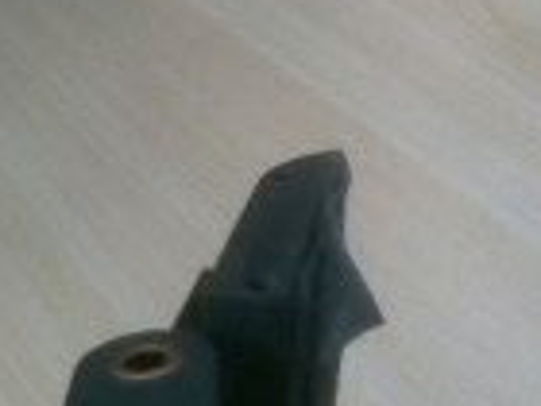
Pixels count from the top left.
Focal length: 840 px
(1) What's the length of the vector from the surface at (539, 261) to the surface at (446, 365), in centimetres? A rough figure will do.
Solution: 3 cm.
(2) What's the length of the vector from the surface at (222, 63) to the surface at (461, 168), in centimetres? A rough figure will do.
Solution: 9 cm.
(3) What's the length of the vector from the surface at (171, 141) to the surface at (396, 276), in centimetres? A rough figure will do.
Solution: 9 cm.
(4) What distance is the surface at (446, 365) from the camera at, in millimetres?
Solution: 181 mm.
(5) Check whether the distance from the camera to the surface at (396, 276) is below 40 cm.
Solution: Yep.
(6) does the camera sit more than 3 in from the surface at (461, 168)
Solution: Yep.
